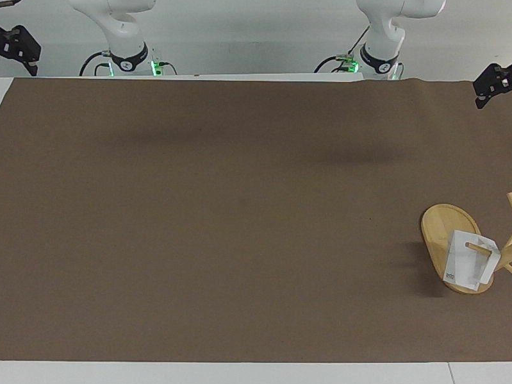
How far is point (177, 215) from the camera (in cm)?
96.5
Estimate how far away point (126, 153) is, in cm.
107.5
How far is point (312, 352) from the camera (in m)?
0.79
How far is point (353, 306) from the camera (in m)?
0.85
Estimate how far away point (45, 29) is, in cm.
177.0
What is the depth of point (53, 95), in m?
1.20
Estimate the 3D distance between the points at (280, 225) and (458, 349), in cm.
44.3
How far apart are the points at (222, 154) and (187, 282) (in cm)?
35.6
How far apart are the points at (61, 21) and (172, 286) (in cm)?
141.4
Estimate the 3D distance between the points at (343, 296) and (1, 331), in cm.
71.9
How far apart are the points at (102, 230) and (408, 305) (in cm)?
71.6
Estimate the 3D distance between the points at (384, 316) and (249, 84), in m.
0.75
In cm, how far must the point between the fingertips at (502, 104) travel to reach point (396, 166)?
34.6
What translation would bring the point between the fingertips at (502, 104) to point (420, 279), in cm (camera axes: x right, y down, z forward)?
-9.9, 37.5, 13.5
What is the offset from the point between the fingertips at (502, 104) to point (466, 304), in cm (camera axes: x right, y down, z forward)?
-0.9, 41.9, 10.7
